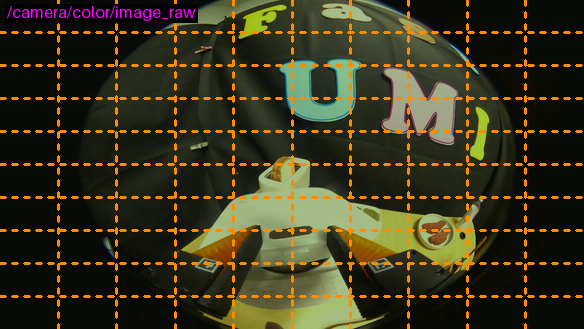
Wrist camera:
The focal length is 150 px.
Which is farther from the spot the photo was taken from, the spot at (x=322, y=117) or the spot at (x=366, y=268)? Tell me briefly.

The spot at (x=322, y=117), I'd say.

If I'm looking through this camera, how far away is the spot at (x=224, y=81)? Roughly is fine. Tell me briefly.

Somewhere near 58 cm.

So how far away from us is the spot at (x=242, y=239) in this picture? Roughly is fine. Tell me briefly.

I'd estimate 12 cm.

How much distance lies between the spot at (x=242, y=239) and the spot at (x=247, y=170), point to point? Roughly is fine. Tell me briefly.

About 70 cm.

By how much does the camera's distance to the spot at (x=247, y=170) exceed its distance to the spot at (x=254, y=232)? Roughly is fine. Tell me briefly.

About 65 cm.

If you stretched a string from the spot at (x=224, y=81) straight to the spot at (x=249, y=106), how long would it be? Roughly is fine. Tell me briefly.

~25 cm

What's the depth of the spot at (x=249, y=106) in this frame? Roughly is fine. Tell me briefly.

Its depth is about 61 cm.

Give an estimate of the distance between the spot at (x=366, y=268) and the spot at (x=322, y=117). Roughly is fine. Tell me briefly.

Around 55 cm.

